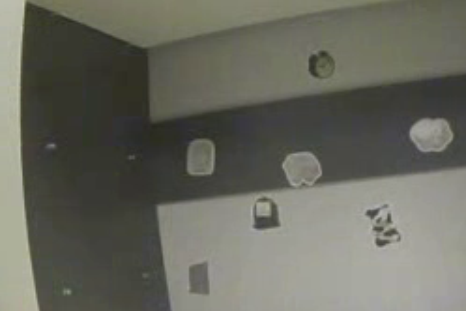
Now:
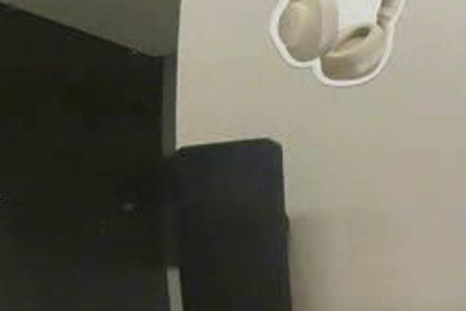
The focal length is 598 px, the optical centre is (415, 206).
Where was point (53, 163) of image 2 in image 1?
[86, 124]
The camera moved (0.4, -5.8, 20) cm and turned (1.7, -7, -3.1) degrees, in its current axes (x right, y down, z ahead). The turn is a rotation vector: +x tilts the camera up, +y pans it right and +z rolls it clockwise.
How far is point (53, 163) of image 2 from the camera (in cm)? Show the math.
In image 1: (86, 124)
Lens distortion: too large to triangulate
Depth by eye ~ 37.9 cm
